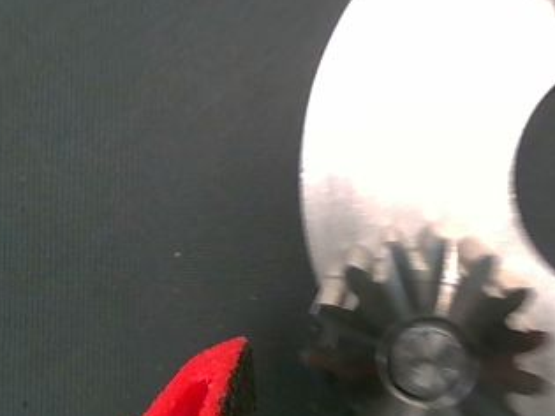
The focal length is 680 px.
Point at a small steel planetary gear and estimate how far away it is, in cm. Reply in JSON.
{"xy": [414, 335], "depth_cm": 11.1}
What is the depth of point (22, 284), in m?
0.148
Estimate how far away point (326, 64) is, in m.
0.139
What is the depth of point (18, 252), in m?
0.147
